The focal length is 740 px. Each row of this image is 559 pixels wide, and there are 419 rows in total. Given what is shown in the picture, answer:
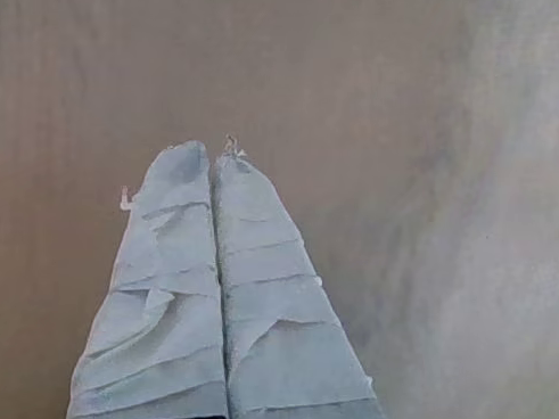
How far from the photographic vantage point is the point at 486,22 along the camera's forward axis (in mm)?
609

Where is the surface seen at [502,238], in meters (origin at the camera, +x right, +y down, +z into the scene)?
(0.221, 0.029, 0.811)

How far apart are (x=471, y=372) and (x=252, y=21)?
2.048 feet

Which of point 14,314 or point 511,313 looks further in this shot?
point 511,313

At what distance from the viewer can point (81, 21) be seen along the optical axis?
0.371 m

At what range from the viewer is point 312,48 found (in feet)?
1.622

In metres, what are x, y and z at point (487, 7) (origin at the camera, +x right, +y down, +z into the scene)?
(0.153, -0.154, 0.600)

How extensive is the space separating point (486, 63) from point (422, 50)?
0.087 meters

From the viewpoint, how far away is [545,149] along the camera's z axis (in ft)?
2.541

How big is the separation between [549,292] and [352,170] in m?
0.490

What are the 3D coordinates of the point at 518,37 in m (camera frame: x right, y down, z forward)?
(0.189, -0.141, 0.647)

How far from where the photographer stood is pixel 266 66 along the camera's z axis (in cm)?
47.4

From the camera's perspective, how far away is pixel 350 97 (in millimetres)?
543

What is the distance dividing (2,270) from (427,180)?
15.07 inches

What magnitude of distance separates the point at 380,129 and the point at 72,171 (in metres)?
0.263

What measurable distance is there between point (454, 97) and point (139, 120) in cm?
30.1

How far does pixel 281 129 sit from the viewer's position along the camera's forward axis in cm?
51.0

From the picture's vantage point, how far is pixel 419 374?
33.07 inches

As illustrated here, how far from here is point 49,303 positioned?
44.3 centimetres
